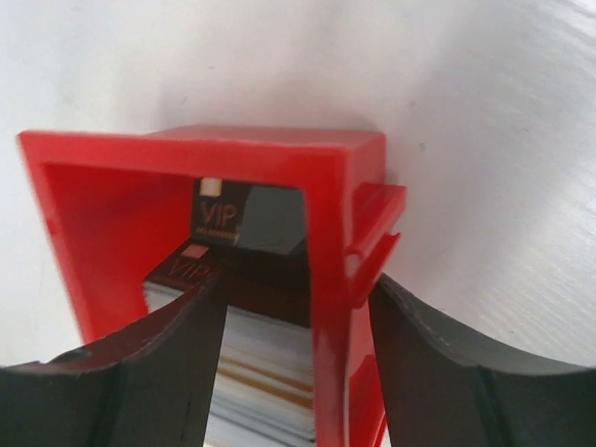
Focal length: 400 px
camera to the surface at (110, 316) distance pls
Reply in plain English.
It's 17.2 centimeters away.

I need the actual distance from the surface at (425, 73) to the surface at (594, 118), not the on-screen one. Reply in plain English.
I get 6.0 centimeters.

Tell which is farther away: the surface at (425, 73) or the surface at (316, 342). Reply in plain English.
The surface at (425, 73) is the farther one.

